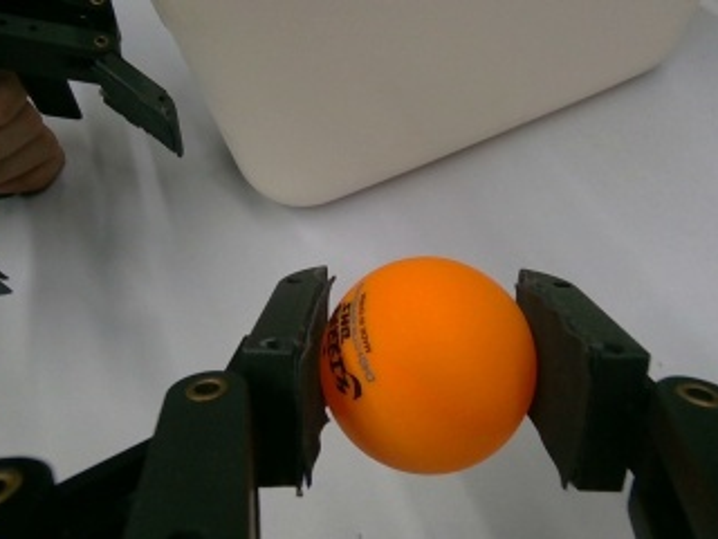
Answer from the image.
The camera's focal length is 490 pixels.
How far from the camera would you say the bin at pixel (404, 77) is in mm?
187 millimetres
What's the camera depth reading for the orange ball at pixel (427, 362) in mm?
72 millimetres
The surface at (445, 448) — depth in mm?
75 millimetres
